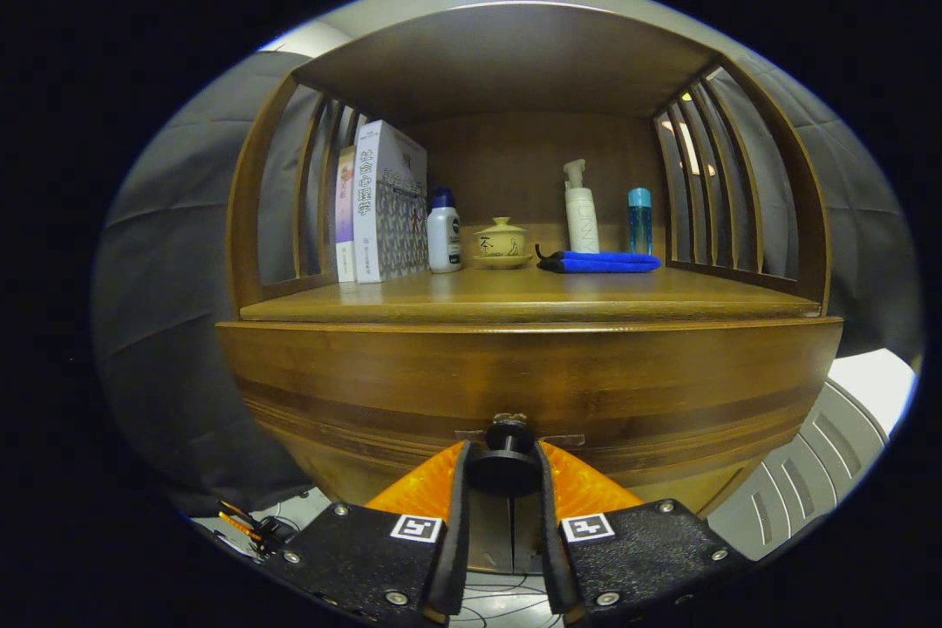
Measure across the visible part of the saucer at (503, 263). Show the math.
Actual size ≈ 7.3 cm
Edges: (475, 263), (528, 261)
Size in the image = sqrt((528 - 475)^2 + (263 - 261)^2) = 53 px
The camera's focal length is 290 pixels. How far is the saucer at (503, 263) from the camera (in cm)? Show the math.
Depth = focal length * actual size / size in the image = 290 * 7.3 / 53 = 39.9 cm
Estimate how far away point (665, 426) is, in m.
0.162
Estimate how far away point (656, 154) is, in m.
0.386
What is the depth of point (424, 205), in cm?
41.2
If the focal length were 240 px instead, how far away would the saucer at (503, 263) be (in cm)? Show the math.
Depth = focal length * actual size / size in the image = 240 * 7.3 / 53 = 33.1 cm
